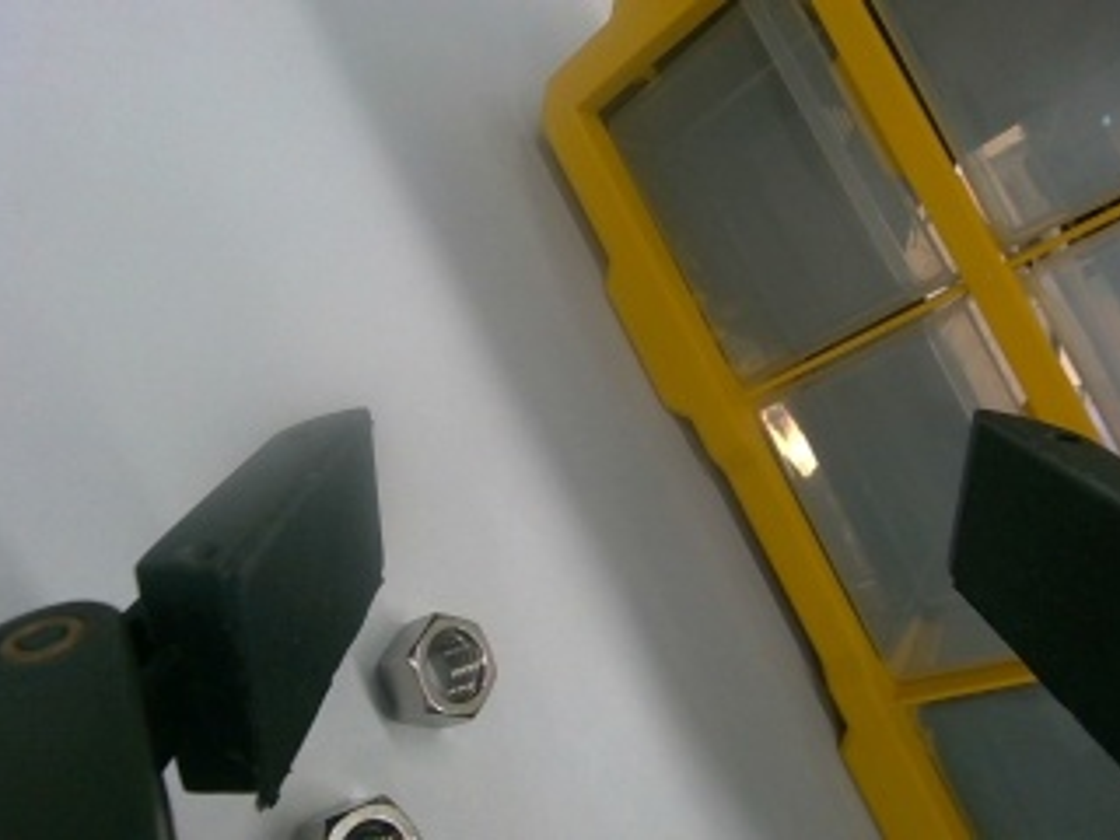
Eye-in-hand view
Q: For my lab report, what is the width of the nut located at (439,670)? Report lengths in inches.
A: I'd put it at 0.9 inches.
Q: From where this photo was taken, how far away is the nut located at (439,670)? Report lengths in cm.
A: It's 16.9 centimetres away.
